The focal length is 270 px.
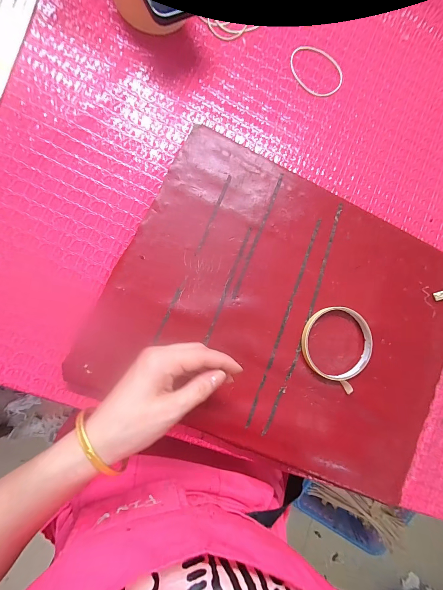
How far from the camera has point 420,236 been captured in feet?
1.203

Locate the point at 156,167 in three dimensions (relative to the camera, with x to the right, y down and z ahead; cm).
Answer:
(-7.5, -14.6, 31.4)

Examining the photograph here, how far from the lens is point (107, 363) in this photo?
279 mm

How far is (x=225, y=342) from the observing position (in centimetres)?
29.7

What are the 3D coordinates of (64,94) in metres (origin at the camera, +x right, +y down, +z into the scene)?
(-0.175, -0.225, 0.305)

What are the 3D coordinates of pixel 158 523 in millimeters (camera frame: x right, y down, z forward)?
(-50, 182, 217)

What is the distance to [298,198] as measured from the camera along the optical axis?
1.044ft

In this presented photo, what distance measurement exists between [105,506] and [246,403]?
16.8cm

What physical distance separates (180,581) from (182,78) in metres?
0.476

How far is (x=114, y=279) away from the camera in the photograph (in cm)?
28.5

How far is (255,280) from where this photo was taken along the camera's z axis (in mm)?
305

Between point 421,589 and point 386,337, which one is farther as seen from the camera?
point 421,589

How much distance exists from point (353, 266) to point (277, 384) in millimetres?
167

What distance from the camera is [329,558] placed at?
3.594 ft

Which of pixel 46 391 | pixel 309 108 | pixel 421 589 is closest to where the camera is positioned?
pixel 46 391

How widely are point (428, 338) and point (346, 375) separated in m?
0.123

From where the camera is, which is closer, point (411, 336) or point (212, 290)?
point (212, 290)

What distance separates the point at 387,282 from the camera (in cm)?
33.6

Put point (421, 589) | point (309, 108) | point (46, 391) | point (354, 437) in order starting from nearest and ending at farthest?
point (46, 391), point (354, 437), point (309, 108), point (421, 589)

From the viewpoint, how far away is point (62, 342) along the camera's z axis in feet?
0.945

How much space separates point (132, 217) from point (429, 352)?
38.9cm

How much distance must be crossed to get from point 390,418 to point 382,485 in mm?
80

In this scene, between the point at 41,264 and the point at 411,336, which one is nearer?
the point at 41,264
